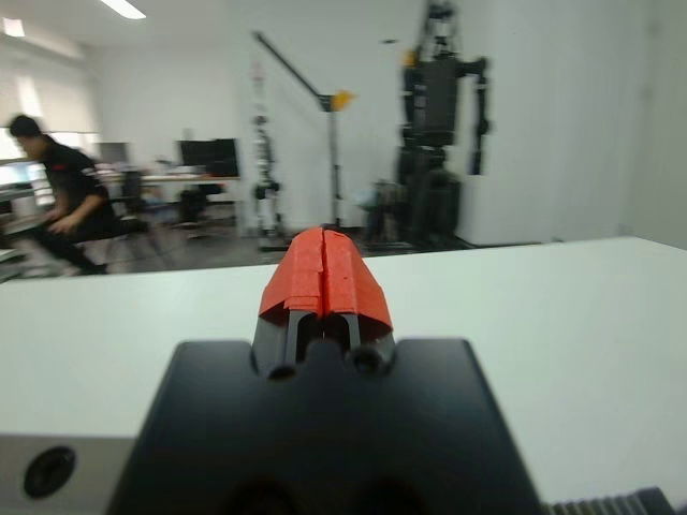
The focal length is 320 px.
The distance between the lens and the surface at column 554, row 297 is 0.5m.
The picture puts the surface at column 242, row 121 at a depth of 2.9m.
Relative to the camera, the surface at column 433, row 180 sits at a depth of 2.0m.
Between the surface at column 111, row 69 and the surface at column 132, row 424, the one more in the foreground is the surface at column 132, row 424.
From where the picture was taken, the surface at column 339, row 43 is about 2.7m away.
